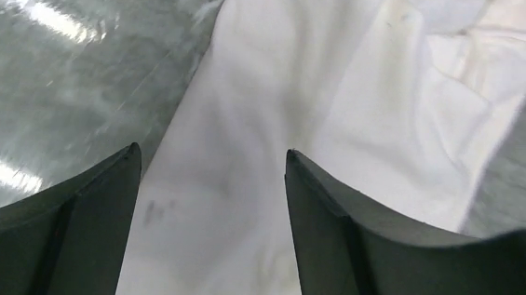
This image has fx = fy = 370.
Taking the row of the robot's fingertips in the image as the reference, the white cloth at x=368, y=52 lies above it.
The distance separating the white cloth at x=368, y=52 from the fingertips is 15.6 cm.
